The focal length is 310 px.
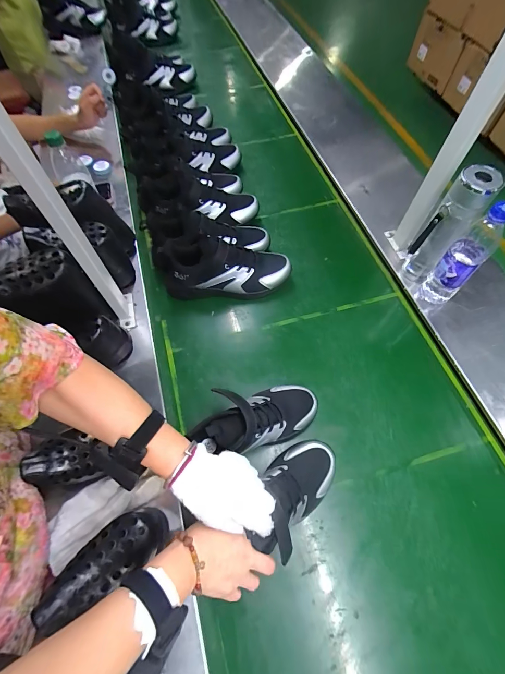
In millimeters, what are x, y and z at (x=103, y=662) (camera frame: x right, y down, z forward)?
(-123, 269, 256)

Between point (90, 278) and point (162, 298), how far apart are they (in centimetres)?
19.9

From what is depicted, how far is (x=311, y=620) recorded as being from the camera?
0.461 m

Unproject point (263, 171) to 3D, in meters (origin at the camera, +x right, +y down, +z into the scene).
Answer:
(0.033, -0.502, 0.926)

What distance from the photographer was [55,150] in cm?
60.6

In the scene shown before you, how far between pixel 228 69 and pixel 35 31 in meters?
0.763

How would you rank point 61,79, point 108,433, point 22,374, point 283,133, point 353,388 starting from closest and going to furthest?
1. point 22,374
2. point 108,433
3. point 353,388
4. point 283,133
5. point 61,79

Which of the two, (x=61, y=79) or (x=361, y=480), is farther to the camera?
(x=61, y=79)

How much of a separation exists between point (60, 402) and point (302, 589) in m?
0.449

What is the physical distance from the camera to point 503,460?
55.2 centimetres

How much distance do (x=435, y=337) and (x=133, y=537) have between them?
2.146 ft

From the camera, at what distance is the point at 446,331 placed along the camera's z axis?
68.0 centimetres

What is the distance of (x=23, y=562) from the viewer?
1.195ft

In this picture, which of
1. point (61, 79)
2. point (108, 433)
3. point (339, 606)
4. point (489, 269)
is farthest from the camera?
point (61, 79)

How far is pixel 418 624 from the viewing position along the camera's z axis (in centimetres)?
46.4

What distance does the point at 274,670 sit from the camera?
438mm

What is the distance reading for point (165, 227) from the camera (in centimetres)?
67.5

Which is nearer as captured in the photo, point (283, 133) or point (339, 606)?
point (339, 606)

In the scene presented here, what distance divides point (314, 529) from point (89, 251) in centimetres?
58.3

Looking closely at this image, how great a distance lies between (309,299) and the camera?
0.732 metres

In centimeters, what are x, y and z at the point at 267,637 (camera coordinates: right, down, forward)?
(2.2, 43.8, 45.4)

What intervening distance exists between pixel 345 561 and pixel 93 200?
808 mm

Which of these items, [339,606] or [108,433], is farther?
[339,606]
